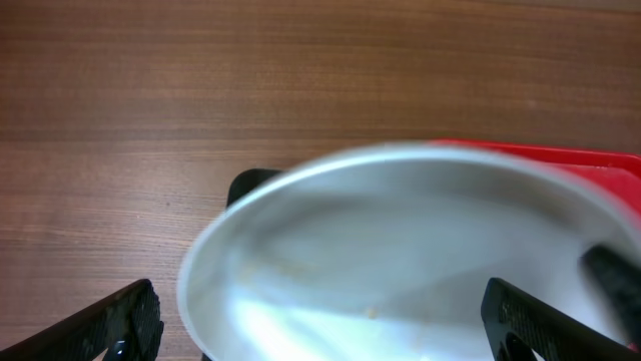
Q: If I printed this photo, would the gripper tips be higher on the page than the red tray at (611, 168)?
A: No.
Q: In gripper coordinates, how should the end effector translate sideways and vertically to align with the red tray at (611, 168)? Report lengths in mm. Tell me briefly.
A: It's 341 millimeters right and 81 millimeters down.
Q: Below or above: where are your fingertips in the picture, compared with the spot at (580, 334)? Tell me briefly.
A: The fingertips appear above the spot at (580, 334) in the picture.
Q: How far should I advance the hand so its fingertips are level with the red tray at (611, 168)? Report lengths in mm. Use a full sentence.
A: Measured along the approach axis, the fingertips are short of the red tray at (611, 168) by 275 millimeters.
